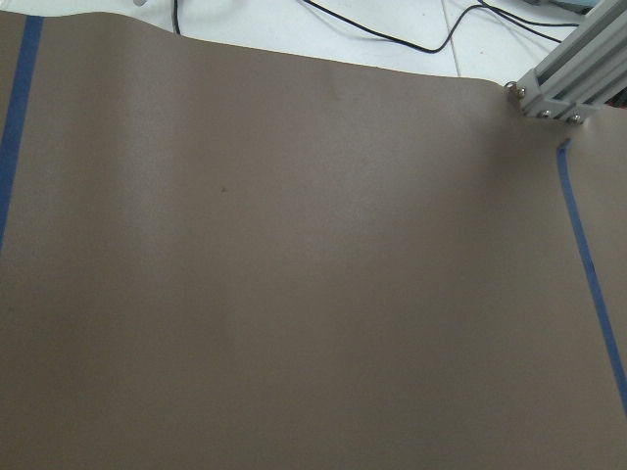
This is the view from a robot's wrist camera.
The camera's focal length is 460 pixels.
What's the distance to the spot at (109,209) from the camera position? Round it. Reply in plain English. The spot at (109,209) has a depth from the camera of 26 centimeters.
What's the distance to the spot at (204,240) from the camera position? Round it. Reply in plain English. The spot at (204,240) has a depth from the camera of 27 centimeters.
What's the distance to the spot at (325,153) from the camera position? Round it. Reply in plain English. The spot at (325,153) has a depth from the camera of 32 centimeters.
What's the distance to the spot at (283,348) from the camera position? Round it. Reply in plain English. The spot at (283,348) has a depth from the camera of 26 centimeters.
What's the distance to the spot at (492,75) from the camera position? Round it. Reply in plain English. The spot at (492,75) has a depth from the camera of 57 centimeters.
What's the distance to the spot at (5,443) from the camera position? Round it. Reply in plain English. The spot at (5,443) has a depth from the camera of 21 centimeters.
